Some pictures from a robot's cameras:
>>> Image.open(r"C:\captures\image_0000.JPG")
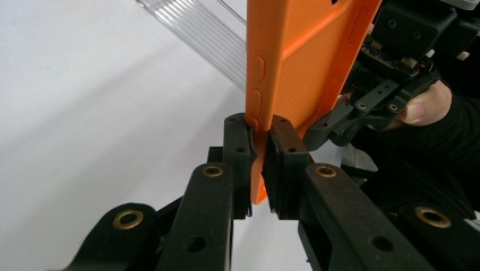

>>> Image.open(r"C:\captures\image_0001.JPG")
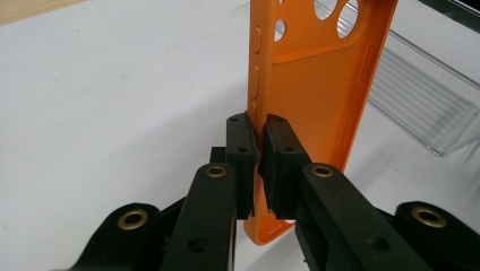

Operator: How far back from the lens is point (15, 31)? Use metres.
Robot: 0.267 m
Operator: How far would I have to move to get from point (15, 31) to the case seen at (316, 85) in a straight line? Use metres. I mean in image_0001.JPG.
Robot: 0.333 m
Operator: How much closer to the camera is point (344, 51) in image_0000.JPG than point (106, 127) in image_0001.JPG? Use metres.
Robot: 0.068 m
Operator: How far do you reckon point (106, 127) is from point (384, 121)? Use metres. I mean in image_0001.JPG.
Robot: 0.264 m
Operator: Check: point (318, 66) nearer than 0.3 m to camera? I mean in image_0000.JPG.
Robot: yes
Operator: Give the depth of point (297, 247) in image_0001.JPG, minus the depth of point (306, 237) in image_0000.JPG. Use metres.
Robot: 0.103 m
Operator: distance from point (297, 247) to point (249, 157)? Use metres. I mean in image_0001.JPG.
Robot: 0.131 m
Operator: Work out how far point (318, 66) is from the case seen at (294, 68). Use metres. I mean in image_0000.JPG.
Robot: 0.031 m
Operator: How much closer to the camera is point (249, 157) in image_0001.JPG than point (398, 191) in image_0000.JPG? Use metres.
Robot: 0.308 m
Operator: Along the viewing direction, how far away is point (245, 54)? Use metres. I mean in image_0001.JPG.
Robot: 0.278 m
